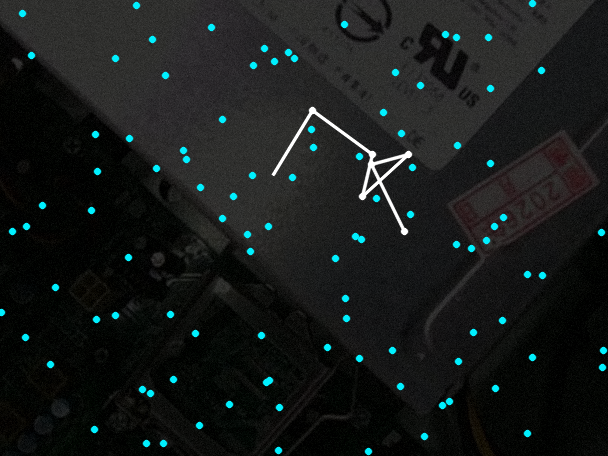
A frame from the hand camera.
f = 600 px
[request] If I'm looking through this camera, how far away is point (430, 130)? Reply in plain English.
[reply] The camera is separated from point (430, 130) by 61 mm.
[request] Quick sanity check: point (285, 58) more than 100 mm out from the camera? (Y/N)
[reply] N
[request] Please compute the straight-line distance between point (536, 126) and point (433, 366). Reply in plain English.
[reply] The real-world distance between point (536, 126) and point (433, 366) is approximately 27 mm.
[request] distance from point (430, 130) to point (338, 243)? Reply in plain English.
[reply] A straight line from point (430, 130) to point (338, 243) would be 15 mm long.
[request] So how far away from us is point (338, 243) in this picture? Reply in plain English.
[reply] Point (338, 243) lies at roughly 60 mm from the camera.
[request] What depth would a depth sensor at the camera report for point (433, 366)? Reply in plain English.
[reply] Seen from the camera, point (433, 366) lies at a depth of 58 mm.
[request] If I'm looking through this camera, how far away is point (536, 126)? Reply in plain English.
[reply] The estimated depth of point (536, 126) from the camera is 61 mm.
